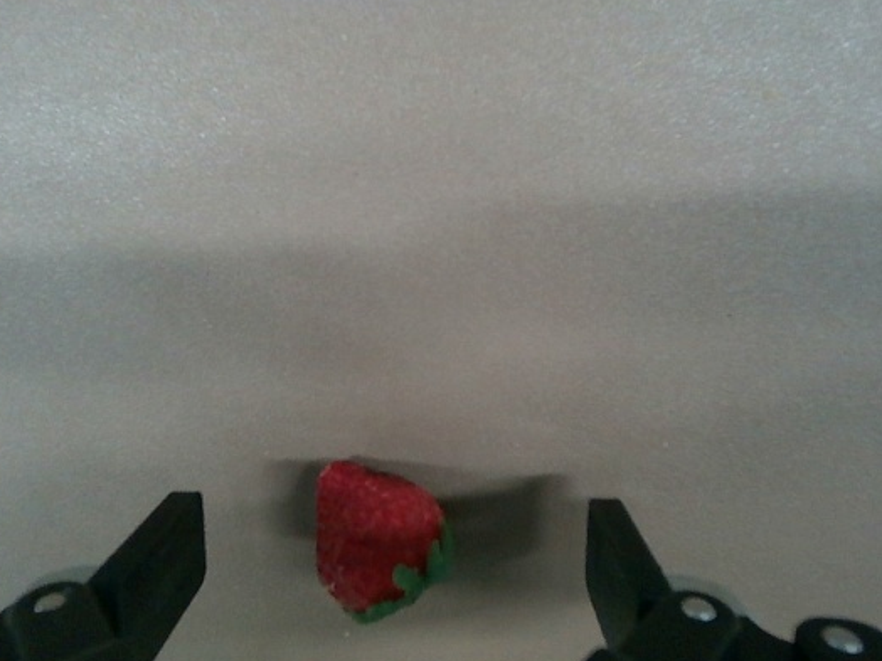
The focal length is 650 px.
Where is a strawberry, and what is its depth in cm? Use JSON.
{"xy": [382, 528], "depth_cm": 14.7}
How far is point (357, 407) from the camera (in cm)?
16.0
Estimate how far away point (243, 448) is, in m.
0.163
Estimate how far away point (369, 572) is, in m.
0.146
